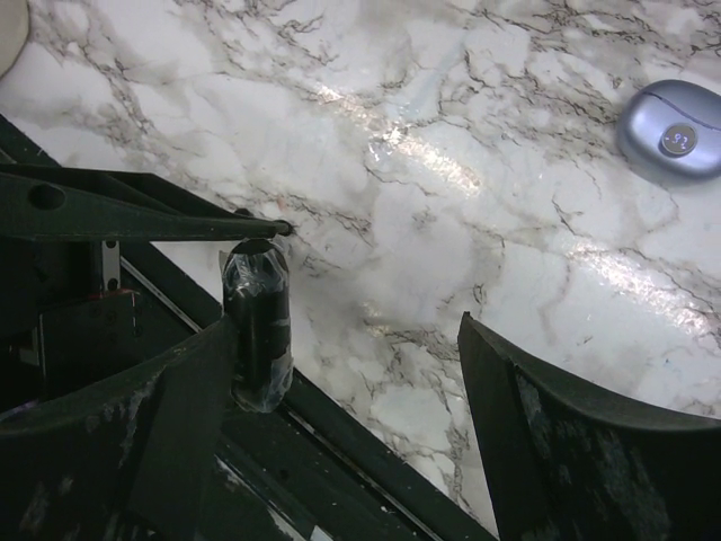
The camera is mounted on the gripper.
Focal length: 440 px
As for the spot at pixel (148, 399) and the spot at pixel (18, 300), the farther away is the spot at pixel (18, 300).
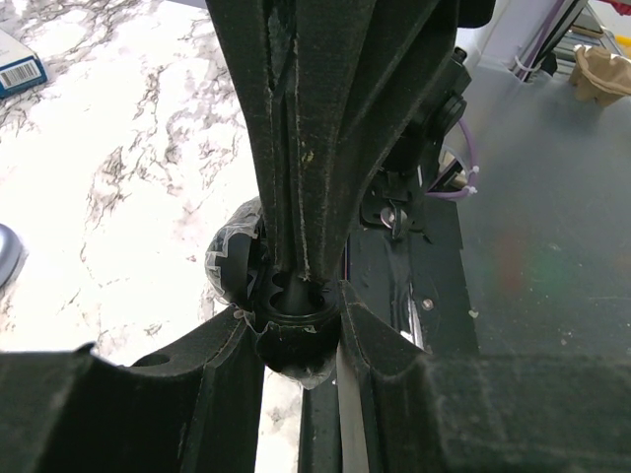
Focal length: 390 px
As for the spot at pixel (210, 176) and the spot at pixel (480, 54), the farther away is the spot at pixel (210, 176).
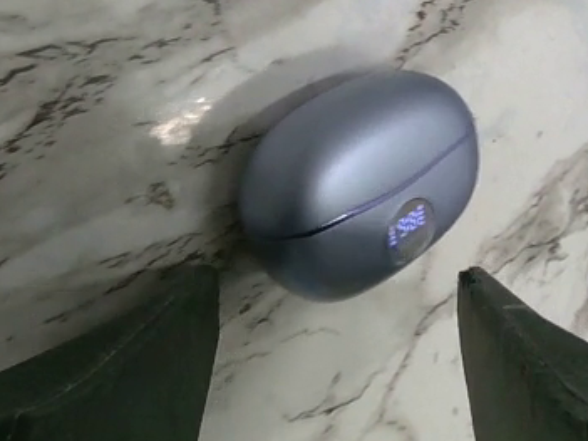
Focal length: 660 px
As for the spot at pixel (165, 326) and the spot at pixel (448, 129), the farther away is the spot at pixel (448, 129).
